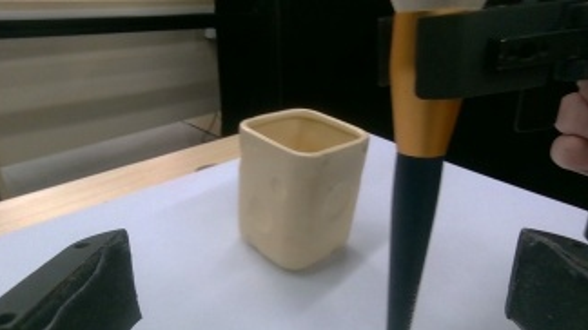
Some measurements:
- physical length of the beige square cup: 13.8 cm
- width (the beige square cup): 9.6 cm
- the brush handle or the beige square cup in front: The brush handle
- d(the beige square cup at x=303, y=185, the brush handle at x=411, y=245): 13.0 cm
